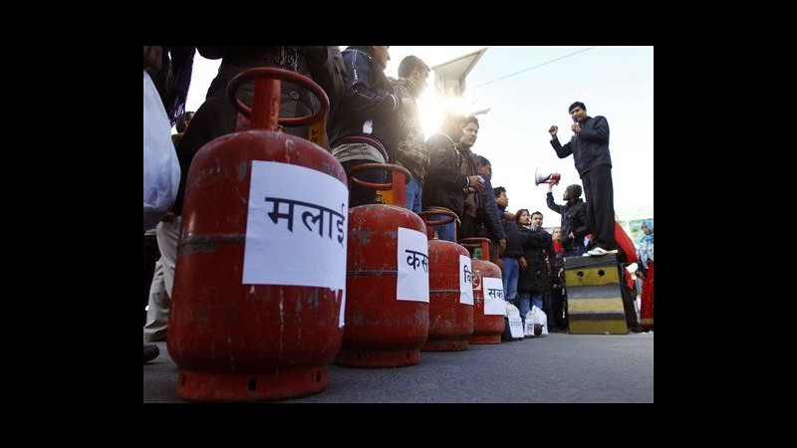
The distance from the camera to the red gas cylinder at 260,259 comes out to 92 centimeters.
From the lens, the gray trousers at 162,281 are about 202 centimeters away.
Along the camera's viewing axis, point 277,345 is 92 centimeters out.
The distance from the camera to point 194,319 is 91 centimeters.
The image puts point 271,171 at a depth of 95 centimeters.
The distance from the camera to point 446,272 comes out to 188 centimeters.
